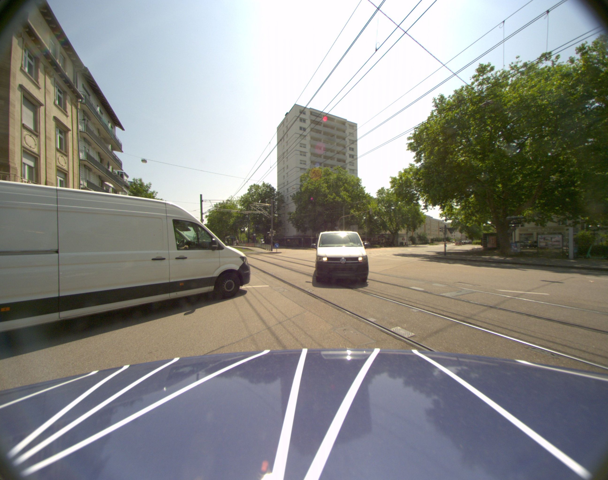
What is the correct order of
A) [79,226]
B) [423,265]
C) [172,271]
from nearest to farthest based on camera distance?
[79,226]
[172,271]
[423,265]

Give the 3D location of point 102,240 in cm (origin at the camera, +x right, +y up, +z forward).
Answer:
(-372, 3, 393)

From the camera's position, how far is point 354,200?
53812mm

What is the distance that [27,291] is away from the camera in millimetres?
3211

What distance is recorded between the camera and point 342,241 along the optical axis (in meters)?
9.66

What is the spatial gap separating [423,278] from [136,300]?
380 inches

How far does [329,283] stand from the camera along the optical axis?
8292 mm

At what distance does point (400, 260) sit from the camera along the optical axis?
57.1 feet

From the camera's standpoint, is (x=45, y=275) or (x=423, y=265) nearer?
(x=45, y=275)

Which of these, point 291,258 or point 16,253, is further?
point 291,258

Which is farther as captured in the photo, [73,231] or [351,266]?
[351,266]

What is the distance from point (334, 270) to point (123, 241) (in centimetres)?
573

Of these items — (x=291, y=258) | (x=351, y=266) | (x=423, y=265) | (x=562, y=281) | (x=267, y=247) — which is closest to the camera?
(x=351, y=266)

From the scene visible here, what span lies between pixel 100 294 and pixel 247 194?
77371 mm

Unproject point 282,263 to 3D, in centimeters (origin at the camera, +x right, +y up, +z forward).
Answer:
(-160, -152, 1533)

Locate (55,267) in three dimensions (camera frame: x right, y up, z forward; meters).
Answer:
(-4.03, -0.40, 3.44)

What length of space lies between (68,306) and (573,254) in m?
26.4

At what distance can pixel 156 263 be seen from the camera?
4.51m

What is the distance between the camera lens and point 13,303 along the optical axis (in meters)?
3.13

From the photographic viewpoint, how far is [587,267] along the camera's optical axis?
1238 cm

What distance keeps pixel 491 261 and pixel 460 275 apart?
9.83 metres

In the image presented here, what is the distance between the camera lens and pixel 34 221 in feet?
10.9

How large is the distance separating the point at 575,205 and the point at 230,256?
110ft
